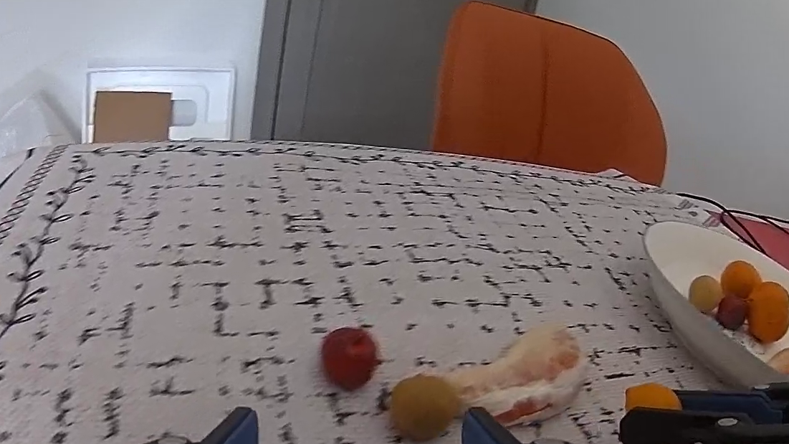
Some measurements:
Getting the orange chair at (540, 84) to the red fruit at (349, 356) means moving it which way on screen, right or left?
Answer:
left
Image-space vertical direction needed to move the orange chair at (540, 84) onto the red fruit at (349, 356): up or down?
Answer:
down
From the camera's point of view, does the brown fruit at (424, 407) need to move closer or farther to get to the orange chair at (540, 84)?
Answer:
farther
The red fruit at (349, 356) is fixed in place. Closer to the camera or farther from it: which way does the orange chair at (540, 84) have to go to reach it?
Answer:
closer
